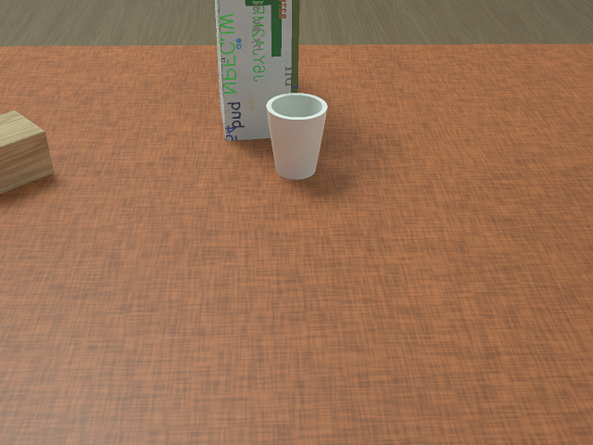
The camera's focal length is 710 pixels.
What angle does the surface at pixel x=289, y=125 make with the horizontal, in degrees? 84 degrees
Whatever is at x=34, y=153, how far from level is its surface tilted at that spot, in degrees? 90 degrees
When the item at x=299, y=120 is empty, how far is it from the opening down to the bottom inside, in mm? 49 millimetres
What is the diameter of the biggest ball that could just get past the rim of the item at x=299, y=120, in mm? 38 millimetres
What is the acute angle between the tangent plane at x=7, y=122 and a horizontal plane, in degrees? 0 degrees
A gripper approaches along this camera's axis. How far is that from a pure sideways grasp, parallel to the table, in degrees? 35 degrees
